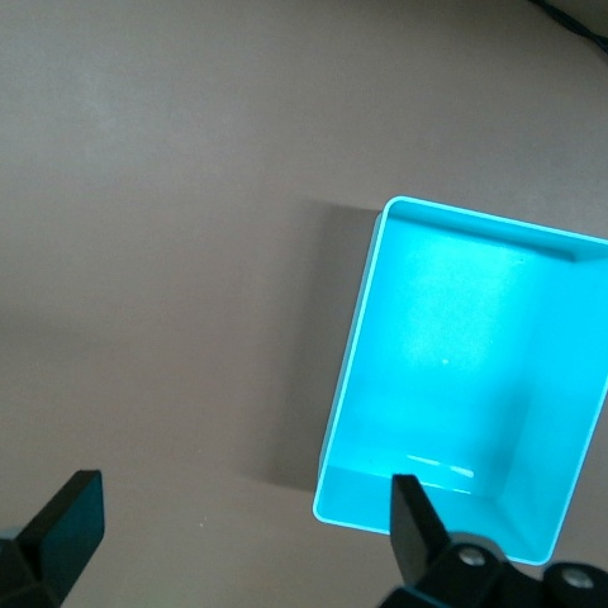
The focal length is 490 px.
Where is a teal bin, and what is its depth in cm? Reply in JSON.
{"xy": [603, 394], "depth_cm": 44.1}
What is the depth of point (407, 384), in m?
0.56
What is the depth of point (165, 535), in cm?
60.2
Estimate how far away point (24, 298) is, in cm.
56.0
